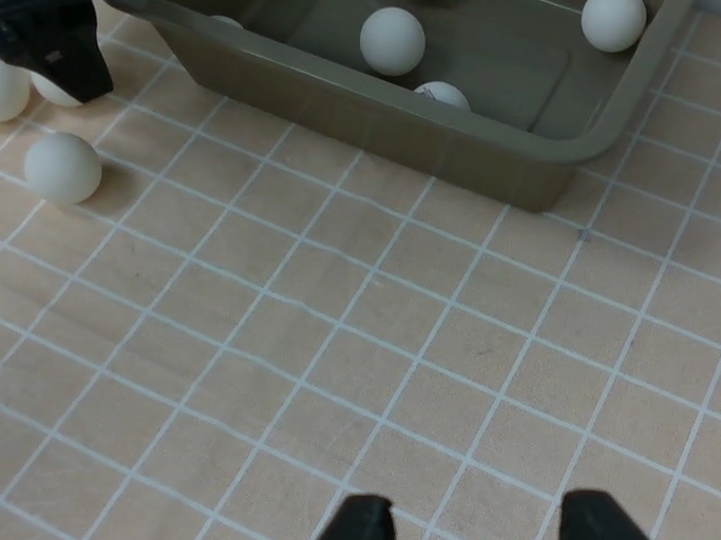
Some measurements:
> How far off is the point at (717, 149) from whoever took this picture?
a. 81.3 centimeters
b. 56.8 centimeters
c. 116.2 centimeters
b
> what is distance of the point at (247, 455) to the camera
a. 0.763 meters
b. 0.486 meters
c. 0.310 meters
b
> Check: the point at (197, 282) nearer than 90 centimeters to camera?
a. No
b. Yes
b
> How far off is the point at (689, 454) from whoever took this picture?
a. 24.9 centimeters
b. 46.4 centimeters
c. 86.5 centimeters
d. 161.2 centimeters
b
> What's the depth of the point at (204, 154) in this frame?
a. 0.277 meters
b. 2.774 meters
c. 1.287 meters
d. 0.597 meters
d
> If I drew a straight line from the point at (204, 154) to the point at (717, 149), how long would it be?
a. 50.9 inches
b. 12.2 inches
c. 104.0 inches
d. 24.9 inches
b
